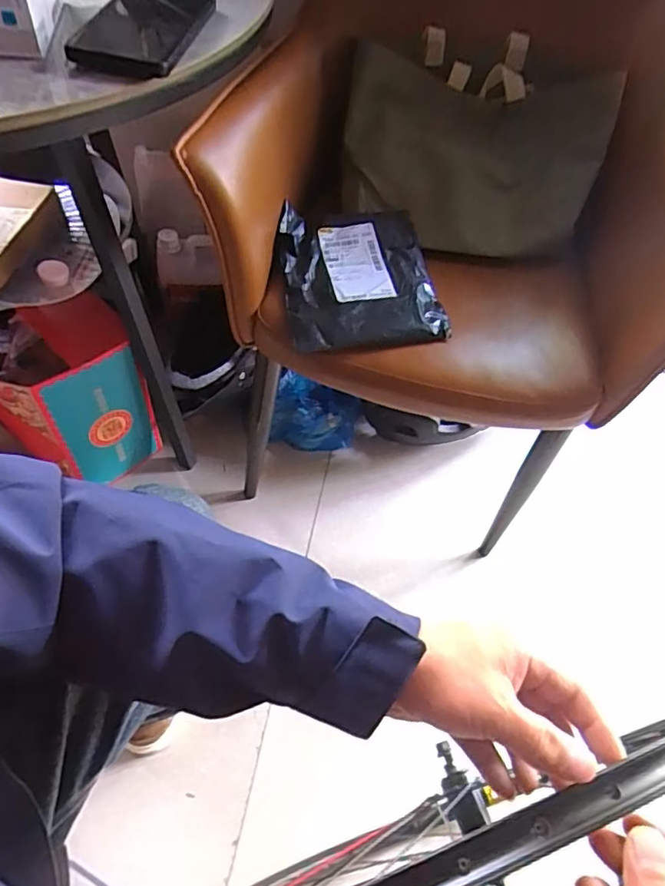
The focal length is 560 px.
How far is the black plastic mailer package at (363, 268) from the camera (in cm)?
67.9
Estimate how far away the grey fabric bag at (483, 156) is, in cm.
74.9
